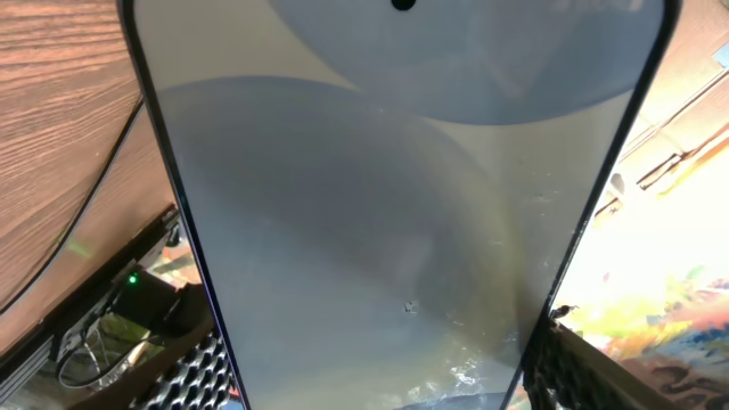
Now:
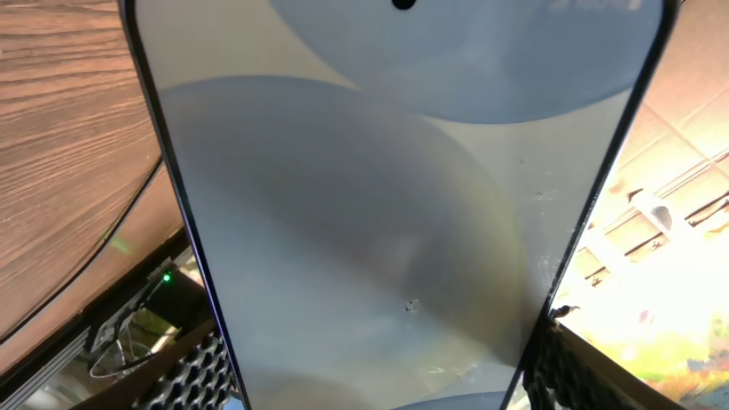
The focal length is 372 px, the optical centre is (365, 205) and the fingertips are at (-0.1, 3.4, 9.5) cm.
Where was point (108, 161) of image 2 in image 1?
[51, 159]
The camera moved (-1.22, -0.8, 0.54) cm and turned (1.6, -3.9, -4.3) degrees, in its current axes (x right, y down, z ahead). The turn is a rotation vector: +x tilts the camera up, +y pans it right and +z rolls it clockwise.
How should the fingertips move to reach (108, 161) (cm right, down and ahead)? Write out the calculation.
Match in image 1: (51, 159)
Lens distortion: small, but the shift is too small to rely on once the turn is undone
Depth ≈ 26.3 cm
Right of the camera ≈ -18.4 cm
Down from the camera ≈ -3.2 cm
From the fingertips = (right, down, depth) − fingertips = (-18.4, -3.2, 26.3) − (-0.1, 3.4, 9.5) = (-18.3, -6.6, 16.8) cm
Between the fingers? no
